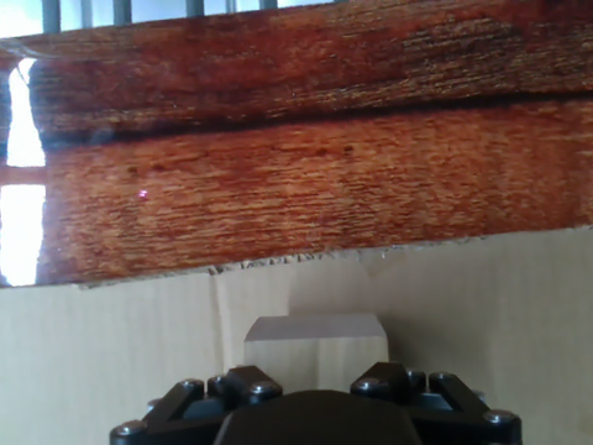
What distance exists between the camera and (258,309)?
0.304 m

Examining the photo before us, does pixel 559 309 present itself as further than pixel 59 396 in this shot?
No

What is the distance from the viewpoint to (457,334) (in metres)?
0.295

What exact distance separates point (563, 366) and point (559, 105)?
0.138 metres

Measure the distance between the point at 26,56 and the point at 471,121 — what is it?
244 mm

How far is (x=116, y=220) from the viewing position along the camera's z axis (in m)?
0.314

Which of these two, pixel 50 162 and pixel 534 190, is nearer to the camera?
pixel 534 190

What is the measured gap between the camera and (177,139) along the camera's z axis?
12.16 inches

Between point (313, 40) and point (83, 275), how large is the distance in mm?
180

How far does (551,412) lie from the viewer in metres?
0.291

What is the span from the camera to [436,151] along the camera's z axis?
0.974 ft

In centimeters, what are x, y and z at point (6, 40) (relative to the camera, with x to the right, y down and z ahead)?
(-15.8, -9.9, 31.4)

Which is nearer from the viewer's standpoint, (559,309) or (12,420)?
(559,309)

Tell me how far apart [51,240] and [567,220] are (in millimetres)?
281

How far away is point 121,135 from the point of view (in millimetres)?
311

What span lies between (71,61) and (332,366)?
8.76 inches

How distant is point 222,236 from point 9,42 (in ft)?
0.516

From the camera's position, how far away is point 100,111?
31.2cm

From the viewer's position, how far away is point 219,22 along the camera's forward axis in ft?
0.996

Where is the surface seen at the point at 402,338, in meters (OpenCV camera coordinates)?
(0.057, 0.062, 0.298)

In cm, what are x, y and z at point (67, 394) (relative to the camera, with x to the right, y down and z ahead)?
(-12.5, 9.4, 31.4)
